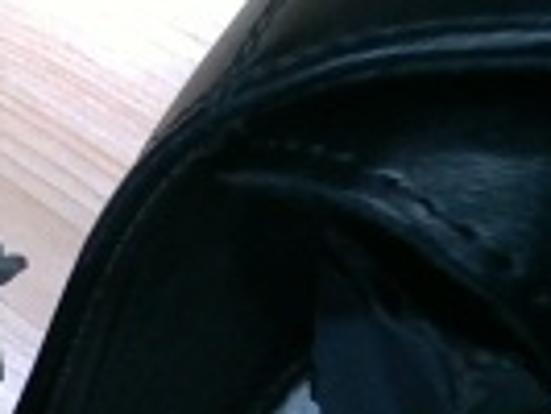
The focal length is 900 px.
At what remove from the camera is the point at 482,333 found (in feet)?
0.26

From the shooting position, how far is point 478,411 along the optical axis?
0.07 metres

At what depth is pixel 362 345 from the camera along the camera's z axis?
0.09 m

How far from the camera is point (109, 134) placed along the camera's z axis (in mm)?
185

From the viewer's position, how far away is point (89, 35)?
18.9 centimetres

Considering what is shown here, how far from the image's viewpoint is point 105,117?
0.18 m
